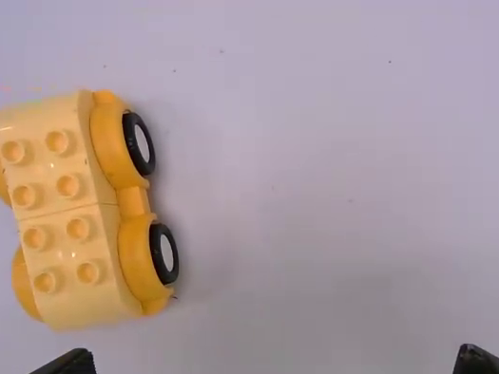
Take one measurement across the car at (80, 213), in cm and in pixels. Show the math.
Physical size ~ 8.7 cm
Edges: (55, 98), (105, 322)
Size in the image = sqrt((105 - 55)**2 + (322 - 98)**2) = 230 px
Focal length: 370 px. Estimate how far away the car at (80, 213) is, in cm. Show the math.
Distance = focal length * physical size / size in the image = 370 * 8.7 / 230 = 14.0 cm
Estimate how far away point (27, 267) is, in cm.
13.5
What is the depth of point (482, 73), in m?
0.172
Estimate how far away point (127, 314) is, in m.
0.147
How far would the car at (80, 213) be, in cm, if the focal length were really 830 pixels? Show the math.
Distance = focal length * physical size / size in the image = 830 * 8.7 / 230 = 31.4 cm
